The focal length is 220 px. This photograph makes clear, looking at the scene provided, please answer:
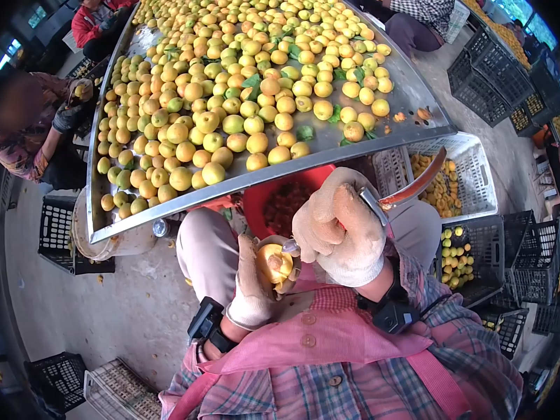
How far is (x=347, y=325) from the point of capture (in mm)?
206

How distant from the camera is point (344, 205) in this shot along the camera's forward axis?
142 millimetres

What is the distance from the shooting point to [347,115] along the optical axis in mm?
456

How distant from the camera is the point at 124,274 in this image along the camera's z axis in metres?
0.831

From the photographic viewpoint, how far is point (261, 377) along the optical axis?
178 millimetres

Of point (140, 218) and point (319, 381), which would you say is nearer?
point (319, 381)

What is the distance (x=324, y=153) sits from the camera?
1.373 ft

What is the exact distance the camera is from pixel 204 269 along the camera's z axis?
0.397 metres

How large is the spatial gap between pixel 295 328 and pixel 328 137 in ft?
1.355

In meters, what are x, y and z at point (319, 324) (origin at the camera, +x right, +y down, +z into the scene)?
(0.044, 0.126, 0.211)

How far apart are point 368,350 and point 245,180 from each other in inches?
13.54

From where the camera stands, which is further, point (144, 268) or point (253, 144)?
point (144, 268)

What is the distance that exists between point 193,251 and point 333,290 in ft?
0.911

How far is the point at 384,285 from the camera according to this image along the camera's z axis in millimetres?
207

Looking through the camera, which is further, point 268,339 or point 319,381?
point 268,339

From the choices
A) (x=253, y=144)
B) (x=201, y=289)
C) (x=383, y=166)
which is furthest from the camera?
(x=383, y=166)

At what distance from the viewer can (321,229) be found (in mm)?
178

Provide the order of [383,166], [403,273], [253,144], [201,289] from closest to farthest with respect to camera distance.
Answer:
[403,273], [201,289], [253,144], [383,166]

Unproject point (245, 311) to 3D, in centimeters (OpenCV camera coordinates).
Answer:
(-4.3, 12.9, 24.9)

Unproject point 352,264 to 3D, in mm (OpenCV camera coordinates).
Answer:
(61, 46, 171)

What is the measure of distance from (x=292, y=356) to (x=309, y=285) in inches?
7.11

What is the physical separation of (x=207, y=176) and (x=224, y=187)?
0.141ft

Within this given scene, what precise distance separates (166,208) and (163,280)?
1.919 ft
